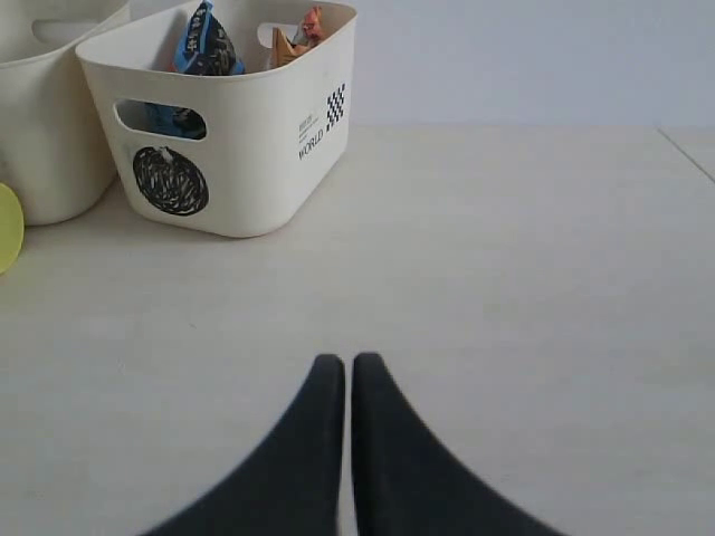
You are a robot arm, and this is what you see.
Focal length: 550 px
Please report the distance between the lens and the point at 465,252. (in cm) Format: JSON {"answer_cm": 45.4}
What's the distance to the point at 197,417 from the camera position? (in cm) Format: JSON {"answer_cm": 32.1}
Is the point at 610,363 nearer to the camera than the point at 199,126, or the other way round? Format: JSON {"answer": "point at 610,363"}
Could you work out the distance between the point at 298,86 and the point at 468,489? (in cm) Format: JSON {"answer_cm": 38.7}
What depth would a depth sensor at the camera report for the point at 468,489? (in cm) Format: JSON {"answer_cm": 6.9}
40 centimeters: is the point at 516,75 farther than that from the camera? Format: JSON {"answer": true}
What depth does the camera see the point at 298,86 at? (in cm) Format: JSON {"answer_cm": 42.1}
